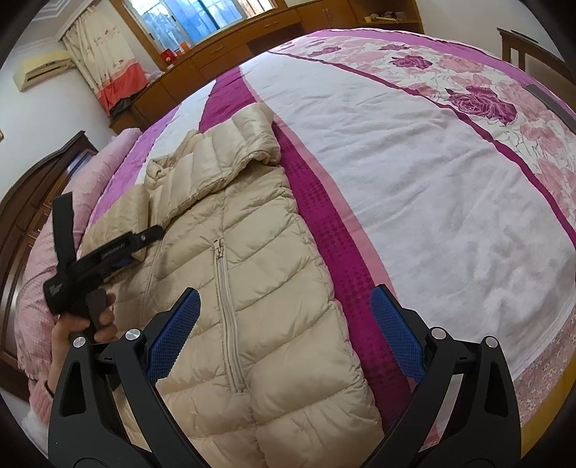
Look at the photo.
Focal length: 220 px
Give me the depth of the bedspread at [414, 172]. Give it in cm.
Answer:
18 cm
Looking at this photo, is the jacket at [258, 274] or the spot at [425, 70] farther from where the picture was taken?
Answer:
The spot at [425, 70]
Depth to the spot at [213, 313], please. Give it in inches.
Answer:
7 in
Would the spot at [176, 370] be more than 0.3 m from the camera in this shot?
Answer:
No
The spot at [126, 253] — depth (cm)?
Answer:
18 cm
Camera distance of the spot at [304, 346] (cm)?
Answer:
12 cm
